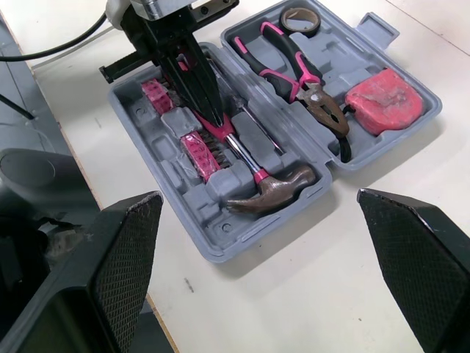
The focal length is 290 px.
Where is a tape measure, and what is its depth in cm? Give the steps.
Position in the image: (382, 99)
Opposite edges: (359, 122), (409, 85)
Size in pixels = sqrt((409 - 359)**2 + (122 - 85)**2) = 62 px
True size ~ 5.7 cm
Depth = focal length * true size / size in pixels = 290 * 5.7 / 62 = 26.7 cm
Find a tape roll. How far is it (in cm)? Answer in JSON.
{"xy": [297, 18], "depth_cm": 30.7}
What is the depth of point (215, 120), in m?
0.240
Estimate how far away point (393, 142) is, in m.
0.228
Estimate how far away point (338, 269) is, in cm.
21.1
